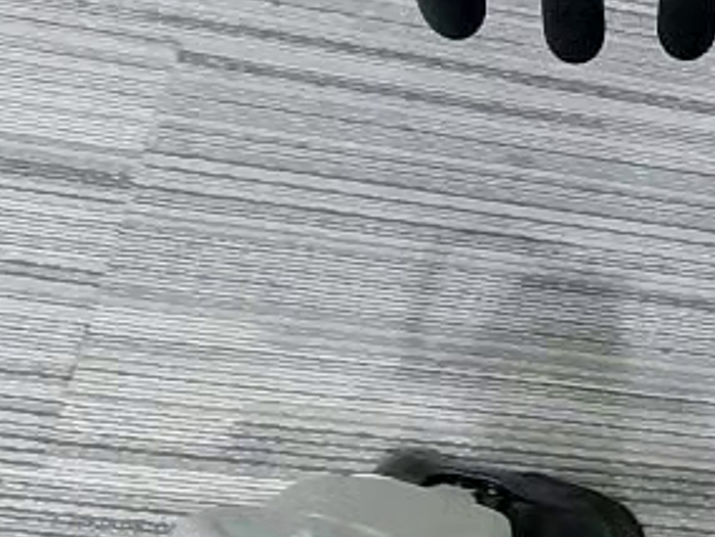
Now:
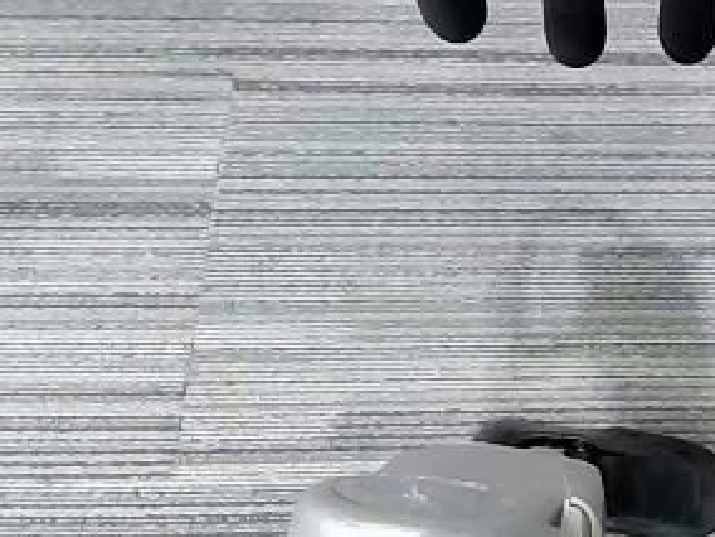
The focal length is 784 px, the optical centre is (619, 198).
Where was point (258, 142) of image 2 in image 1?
[195, 119]
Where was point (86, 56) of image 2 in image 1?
[23, 2]
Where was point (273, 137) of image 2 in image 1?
[212, 116]
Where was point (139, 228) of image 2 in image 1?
[50, 192]
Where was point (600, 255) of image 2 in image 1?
[541, 288]
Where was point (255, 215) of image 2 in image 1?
[179, 196]
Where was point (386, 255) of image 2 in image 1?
[315, 258]
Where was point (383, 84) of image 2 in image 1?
[340, 79]
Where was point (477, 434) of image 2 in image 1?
[383, 463]
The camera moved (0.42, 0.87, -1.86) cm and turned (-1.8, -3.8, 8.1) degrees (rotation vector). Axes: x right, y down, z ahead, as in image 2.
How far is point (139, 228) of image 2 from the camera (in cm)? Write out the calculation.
In image 1: (50, 192)
Lens distortion: small
With the camera's turn undone = (50, 192) rotated by (1.8, 3.8, -8.1) degrees = (129, 241)
Disparity in y = 241 - 228 = 13 px
Pixels from centre = 241 - 198 = 43 px
Depth = (focal length * move down - pixels from centre * move ahead) / disparity = (784 * 0.87 - 43 * (-1.86)) / 13 = (682.08 - (-79.98)) / 13 = 762.06 / 13 = 58.6 cm
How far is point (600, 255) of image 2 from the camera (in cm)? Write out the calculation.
In image 1: (541, 288)
Lens distortion: small
With the camera's turn undone = (541, 288) rotated by (1.8, 3.8, -8.1) degrees = (605, 269)
Disparity in y = 269 - 255 = 14 px
Pixels from centre = 269 - 198 = 71 px
Depth = (focal length * move down - pixels from centre * move ahead) / disparity = (784 * 0.87 - 71 * (-1.86)) / 14 = (682.08 - (-132.06)) / 14 = 814.14 / 14 = 58.2 cm
